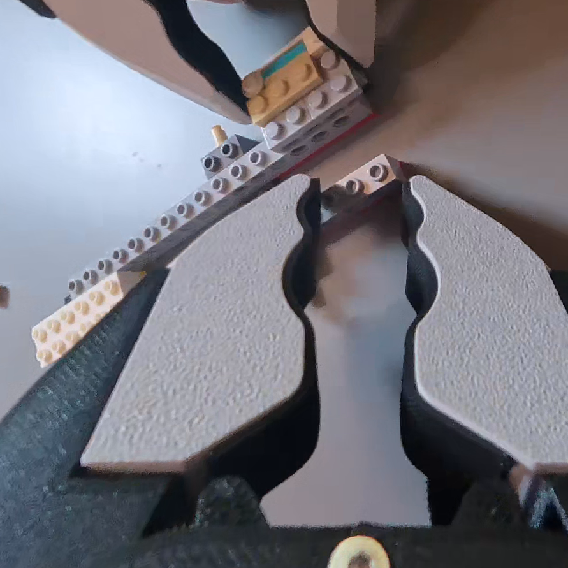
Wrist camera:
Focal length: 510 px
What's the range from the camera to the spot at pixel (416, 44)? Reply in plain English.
13.9 centimeters or so.
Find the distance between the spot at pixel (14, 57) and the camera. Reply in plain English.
I'd say 24.6 centimeters.
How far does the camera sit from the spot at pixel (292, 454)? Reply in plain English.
The depth is 7.9 centimeters.
